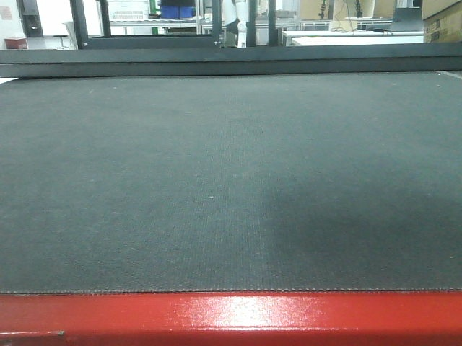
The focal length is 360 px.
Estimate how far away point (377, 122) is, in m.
0.623
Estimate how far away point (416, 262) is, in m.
0.279
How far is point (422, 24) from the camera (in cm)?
123.6
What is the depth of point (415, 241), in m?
0.304
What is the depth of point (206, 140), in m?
0.570
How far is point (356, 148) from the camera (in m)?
0.516
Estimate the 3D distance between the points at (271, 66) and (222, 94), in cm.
28.6
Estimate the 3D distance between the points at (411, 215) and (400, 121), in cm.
32.7
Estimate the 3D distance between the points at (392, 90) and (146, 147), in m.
0.609
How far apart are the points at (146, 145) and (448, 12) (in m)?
1.035
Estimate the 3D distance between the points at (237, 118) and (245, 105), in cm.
8.5
